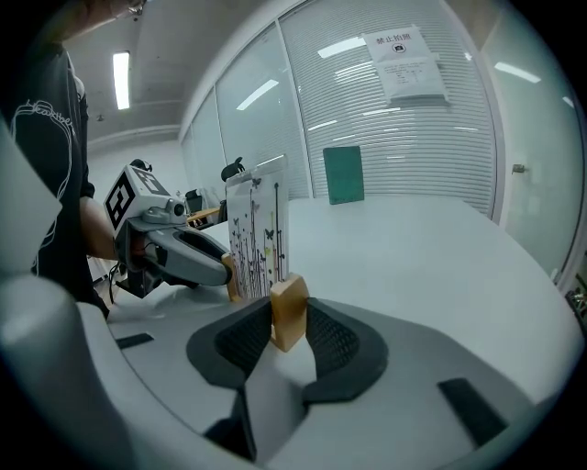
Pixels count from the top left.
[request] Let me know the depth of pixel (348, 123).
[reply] roughly 0.647 m
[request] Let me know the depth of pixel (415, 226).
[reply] roughly 0.275 m
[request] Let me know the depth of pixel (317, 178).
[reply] roughly 0.910 m
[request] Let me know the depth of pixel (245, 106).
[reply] roughly 1.043 m
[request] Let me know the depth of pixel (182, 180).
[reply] roughly 2.964 m
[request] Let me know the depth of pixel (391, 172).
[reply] roughly 0.612 m
